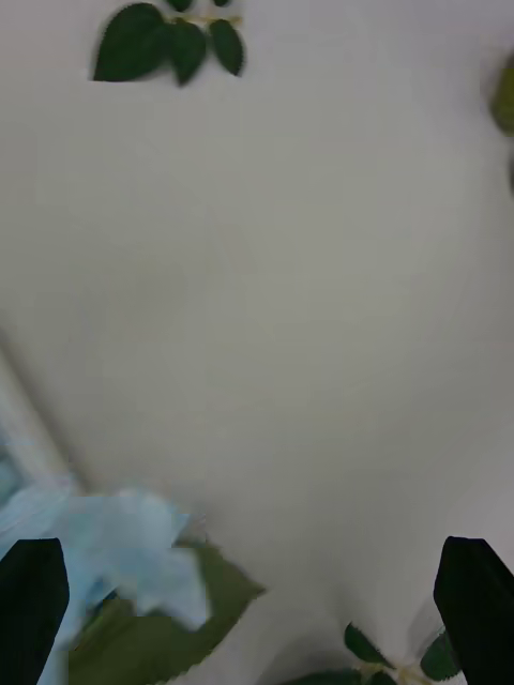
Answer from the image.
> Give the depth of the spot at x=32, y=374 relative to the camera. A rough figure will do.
Approximately 26 centimeters
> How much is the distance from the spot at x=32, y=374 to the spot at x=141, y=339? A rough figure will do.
Approximately 7 centimeters
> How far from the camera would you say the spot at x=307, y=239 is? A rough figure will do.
Approximately 34 centimeters
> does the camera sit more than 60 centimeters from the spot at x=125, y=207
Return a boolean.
False
